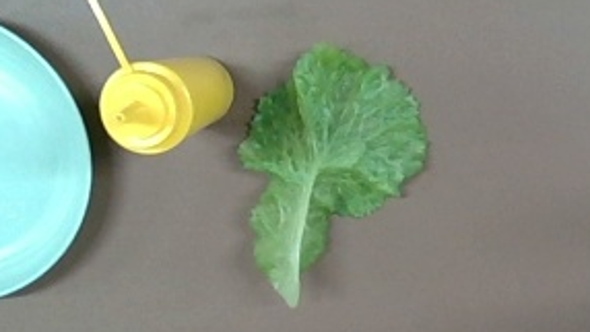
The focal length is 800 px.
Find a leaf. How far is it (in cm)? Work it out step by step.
Pixel: (339, 139)
Opposite edges: (254, 228), (394, 79)
Apparent size = √((394 - 254)² + (228 - 79)²) = 204 px
Actual size ≈ 13.8 cm
Distance = focal length × actual size / apparent size = 800 × 13.8 / 204 = 54.1 cm
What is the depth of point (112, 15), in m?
0.534
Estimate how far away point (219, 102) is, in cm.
50.2
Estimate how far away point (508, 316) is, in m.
0.583
